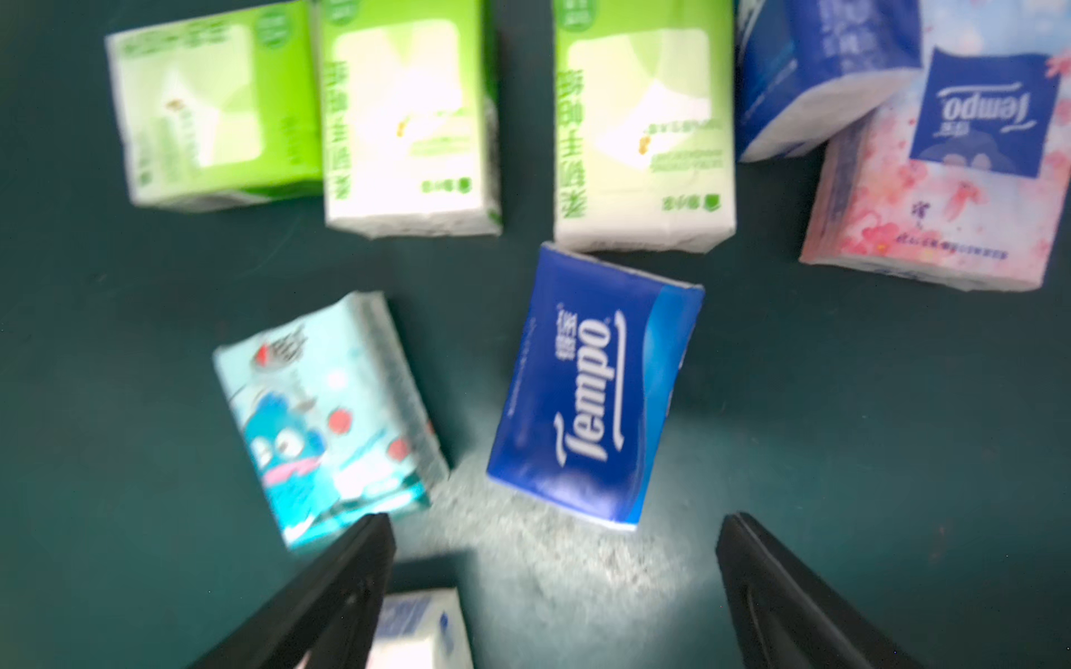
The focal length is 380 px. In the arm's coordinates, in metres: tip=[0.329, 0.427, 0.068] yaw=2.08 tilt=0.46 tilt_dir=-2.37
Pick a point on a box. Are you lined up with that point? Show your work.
Box: pixel (213, 80)
Going straight down, the gripper lands at: (563, 513)
Gap right in the image ≈ -0.115 m
Gap up in the image ≈ 0.126 m
Image right, in the arm's axes = (cos(yaw), sin(yaw)) = (cos(2.08), sin(2.08)) = (-0.487, 0.873)
Image up, in the arm's axes = (-sin(yaw), cos(yaw)) = (-0.873, -0.487)
Move = gap right · image right + gap up · image up = -0.115 · (-0.487, 0.873) + 0.126 · (-0.873, -0.487) = (-0.054, -0.162) m
Target = tip + move = (0.329, 0.427) + (-0.054, -0.162) = (0.275, 0.265) m
Length of the move = √((-0.054)² + (-0.162)²) = 0.171 m
Lined up (within 0.02 m)? 0.171 ≥ 0.02, so no
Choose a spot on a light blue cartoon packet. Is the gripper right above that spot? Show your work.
Light blue cartoon packet: pixel (329, 412)
Going straight down, the gripper lands at: (563, 513)
Gap right in the image ≈ -0.079 m
Gap up in the image ≈ 0.026 m
Image right, in the arm's axes = (cos(yaw), sin(yaw)) = (cos(2.08), sin(2.08)) = (-0.487, 0.873)
Image up, in the arm's axes = (-sin(yaw), cos(yaw)) = (-0.873, -0.487)
Move = gap right · image right + gap up · image up = -0.079 · (-0.487, 0.873) + 0.026 · (-0.873, -0.487) = (0.016, -0.082) m
Target = tip + move = (0.329, 0.427) + (0.016, -0.082) = (0.345, 0.345) m
Length of the move = √(0.016² + (-0.082)²) = 0.084 m
Lined up (within 0.02 m)? 0.084 ≥ 0.02, so no
